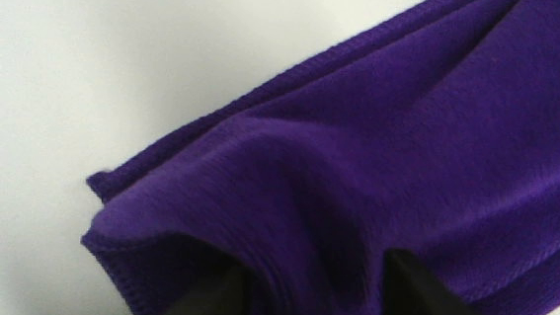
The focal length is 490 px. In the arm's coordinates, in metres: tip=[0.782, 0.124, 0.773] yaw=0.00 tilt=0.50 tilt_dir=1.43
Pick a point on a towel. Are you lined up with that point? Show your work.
Towel: at (415, 170)
Spot straight below the gripper: (301, 270)
Gap right in the picture ≈ 0.031 m
Gap up in the picture ≈ 0.031 m
Picture right, in the arm's axes = (cos(yaw), sin(yaw)) = (cos(0.00), sin(0.00)) = (1.000, 0.000)
Picture up, in the arm's axes = (-sin(yaw), cos(yaw)) = (0.000, 1.000)
Move = gap right × picture right + gap up × picture up = 0.031 × (1.000, 0.000) + 0.031 × (0.000, 1.000) = (0.031, 0.031) m
New position = tip + move = (0.782, 0.124) + (0.031, 0.031) = (0.813, 0.155) m
Length of the move = √(0.031² + 0.031²) = 0.044 m
Lined up (within 0.02 m)? 0.044 ≥ 0.02, so no
